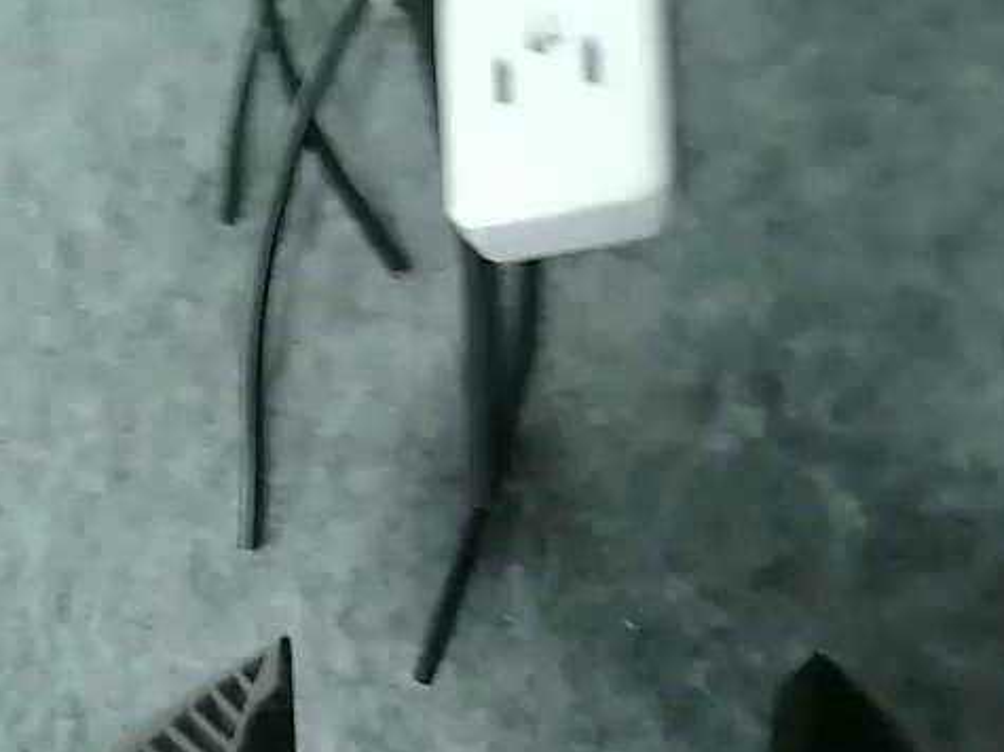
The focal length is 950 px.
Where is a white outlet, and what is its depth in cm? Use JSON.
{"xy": [554, 91], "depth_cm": 13.1}
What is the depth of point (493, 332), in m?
0.154
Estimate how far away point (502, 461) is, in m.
0.156
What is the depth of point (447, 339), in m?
0.166
